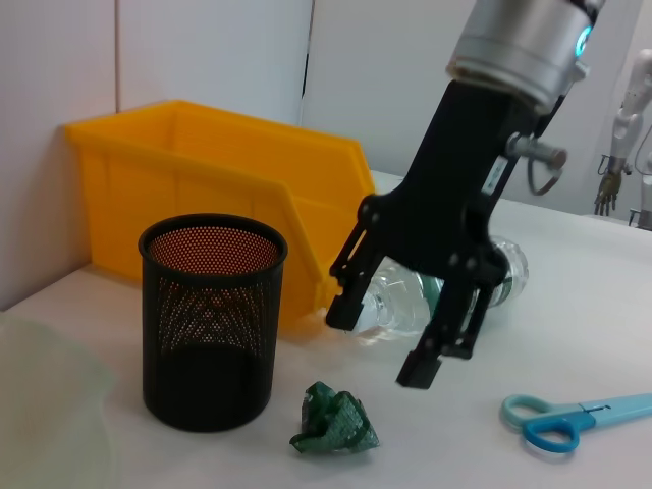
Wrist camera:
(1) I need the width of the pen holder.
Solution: Roughly 75 mm
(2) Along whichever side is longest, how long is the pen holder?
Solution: Roughly 129 mm
